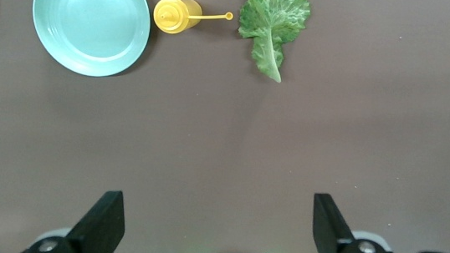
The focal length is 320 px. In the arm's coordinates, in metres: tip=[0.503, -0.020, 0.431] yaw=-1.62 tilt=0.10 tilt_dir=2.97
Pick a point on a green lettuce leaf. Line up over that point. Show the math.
Green lettuce leaf: pixel (275, 12)
Where the gripper would land: (237, 65)
Error right in the image ≈ 0.066 m
Error up in the image ≈ 0.092 m
Image right, in the arm's axes = (cos(yaw), sin(yaw)) = (cos(-1.62), sin(-1.62)) = (-0.049, -0.999)
Image up, in the arm's axes = (-sin(yaw), cos(yaw)) = (0.999, -0.049)
Move = error right × image right + error up × image up = 0.066 × (-0.049, -0.999) + 0.092 × (0.999, -0.049) = (0.089, -0.070) m
Target = tip + move = (0.503, -0.020) + (0.089, -0.070) = (0.592, -0.090) m
Length of the move = √(0.089² + (-0.070)²) = 0.113 m
Already lined up (within 0.02 m)? 0.113 ≥ 0.02, so no
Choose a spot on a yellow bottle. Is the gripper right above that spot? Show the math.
Yellow bottle: pixel (176, 15)
Where the gripper would land: (237, 65)
Error right in the image ≈ -0.075 m
Error up in the image ≈ 0.090 m
Image right, in the arm's axes = (cos(yaw), sin(yaw)) = (cos(-1.62), sin(-1.62)) = (-0.049, -0.999)
Image up, in the arm's axes = (-sin(yaw), cos(yaw)) = (0.999, -0.049)
Move = error right × image right + error up × image up = -0.075 × (-0.049, -0.999) + 0.090 × (0.999, -0.049) = (0.094, 0.071) m
Target = tip + move = (0.503, -0.020) + (0.094, 0.071) = (0.597, 0.051) m
Length of the move = √(0.094² + 0.071²) = 0.118 m
Lined up (within 0.02 m)? 0.118 ≥ 0.02, so no
